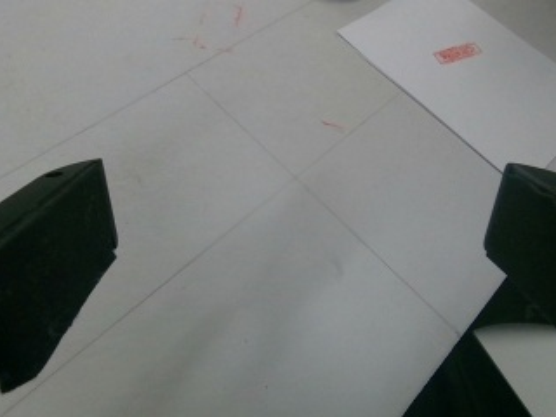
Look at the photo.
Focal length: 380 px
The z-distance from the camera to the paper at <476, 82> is 24 cm.
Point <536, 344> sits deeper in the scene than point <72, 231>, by 13 cm.
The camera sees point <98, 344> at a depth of 15 cm.
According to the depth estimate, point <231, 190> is 19 cm from the camera.
